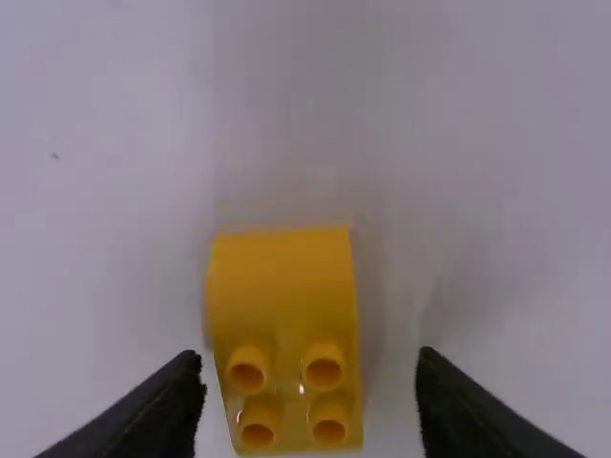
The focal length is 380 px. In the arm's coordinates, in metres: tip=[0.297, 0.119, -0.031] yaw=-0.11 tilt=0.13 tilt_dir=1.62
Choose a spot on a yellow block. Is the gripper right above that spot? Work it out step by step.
Yellow block: at (284, 297)
Where the gripper would land: (309, 370)
Gap right in the image ≈ -0.005 m
Gap up in the image ≈ 0.028 m
Image right, in the arm's axes = (cos(yaw), sin(yaw)) = (cos(-0.11), sin(-0.11)) = (0.994, -0.110)
Image up, in the arm's axes = (-sin(yaw), cos(yaw)) = (0.110, 0.994)
Move = gap right × image right + gap up × image up = -0.005 × (0.994, -0.110) + 0.028 × (0.110, 0.994) = (-0.002, 0.028) m
Goal = tip + move = (0.297, 0.119) + (-0.002, 0.028) = (0.295, 0.147) m
Distance to move = √((-0.002)² + 0.028²) = 0.028 m
Lined up (within 0.02 m)? 0.028 ≥ 0.02, so no
